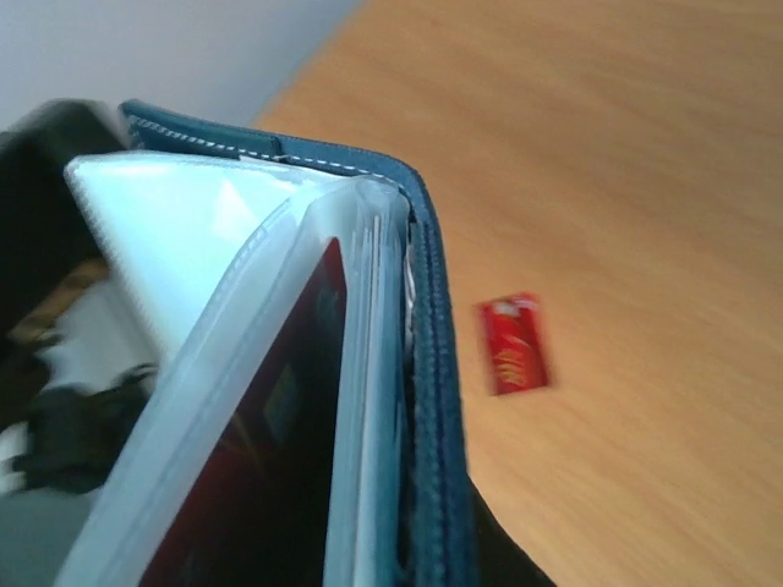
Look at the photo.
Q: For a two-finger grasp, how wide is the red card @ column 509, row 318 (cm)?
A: ~4.5 cm
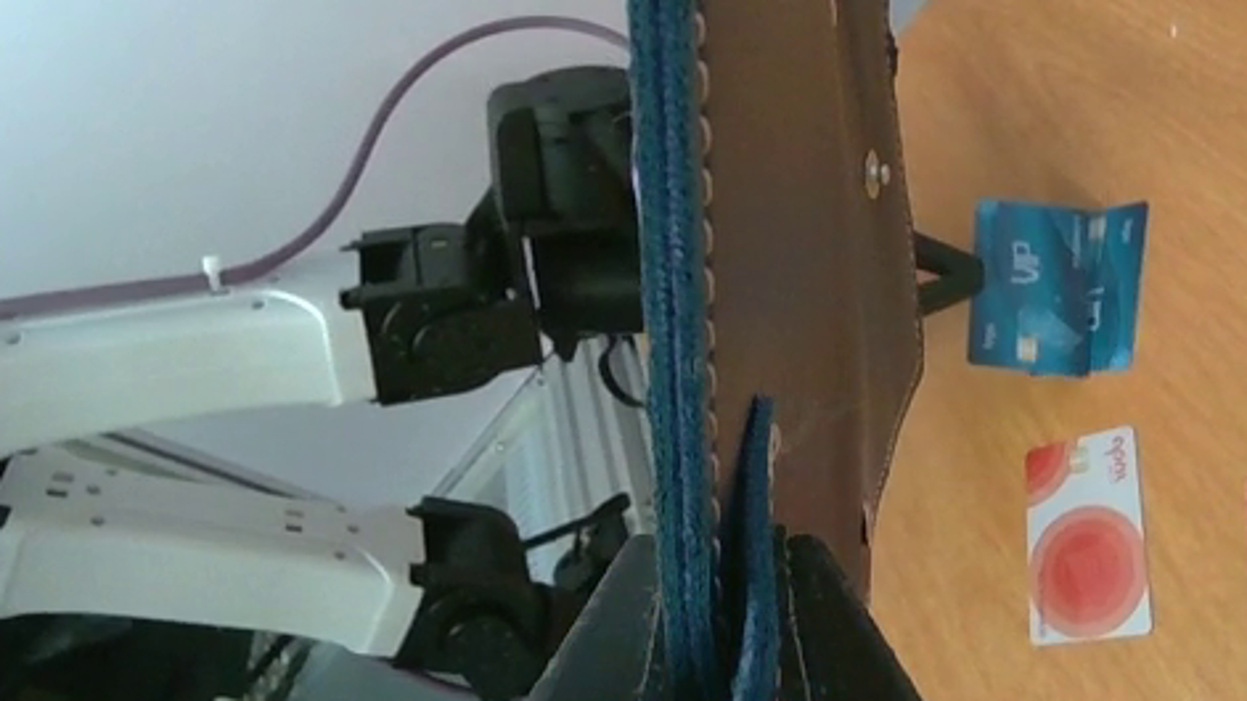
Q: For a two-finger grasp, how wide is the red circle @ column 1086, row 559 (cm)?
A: ~4.7 cm
